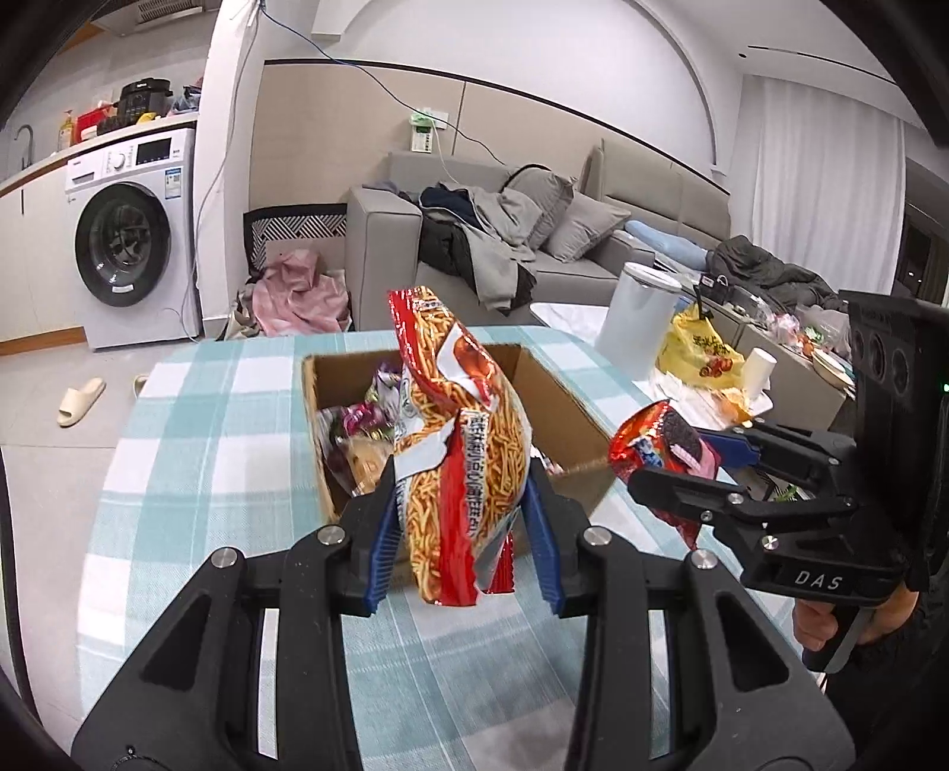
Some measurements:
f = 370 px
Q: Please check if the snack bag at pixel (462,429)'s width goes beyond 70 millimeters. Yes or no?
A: no
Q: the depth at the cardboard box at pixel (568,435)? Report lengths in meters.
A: 0.363 meters
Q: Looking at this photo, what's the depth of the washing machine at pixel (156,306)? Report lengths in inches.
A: 51.7 inches
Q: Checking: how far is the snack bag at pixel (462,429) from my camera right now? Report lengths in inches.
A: 3.8 inches
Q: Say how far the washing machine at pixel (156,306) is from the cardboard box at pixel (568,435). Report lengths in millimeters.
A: 1942 millimeters
